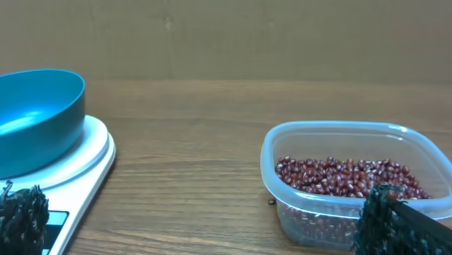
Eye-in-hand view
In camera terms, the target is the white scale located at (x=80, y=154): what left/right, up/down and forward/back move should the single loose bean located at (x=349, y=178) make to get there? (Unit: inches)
11.0 left, 0.4 up, 2.6 forward
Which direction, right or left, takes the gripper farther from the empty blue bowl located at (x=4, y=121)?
right
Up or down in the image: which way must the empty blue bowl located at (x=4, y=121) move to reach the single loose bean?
down
